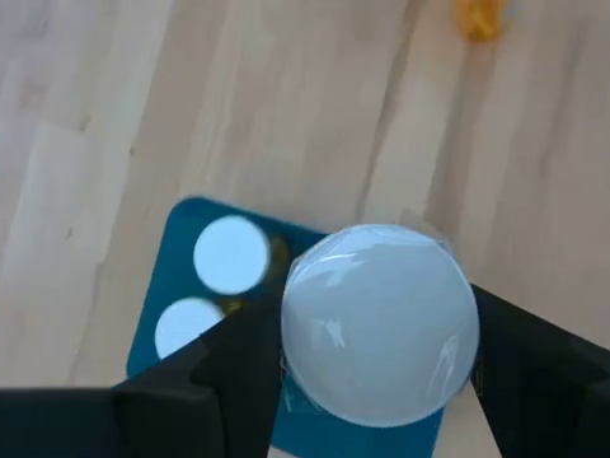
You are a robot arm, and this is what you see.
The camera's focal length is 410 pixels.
nearest pick (the white cap at x=379, y=323, the spot at pixel x=26, y=251) ... The white cap at x=379, y=323
closest between the spot at pixel x=323, y=215 and the spot at pixel x=50, y=194 ... The spot at pixel x=323, y=215
the spot at pixel x=97, y=158 camera range ... 13.5 inches
the spot at pixel x=587, y=215 or the spot at pixel x=200, y=82 in front ... The spot at pixel x=587, y=215
3D distance between the spot at pixel x=50, y=194 and the white cap at x=379, y=323 ... 13.6 inches
the spot at pixel x=54, y=85 depth value ... 14.0 inches
true distance the spot at pixel x=587, y=215 to the spot at pixel x=200, y=82 ... 11.8 inches
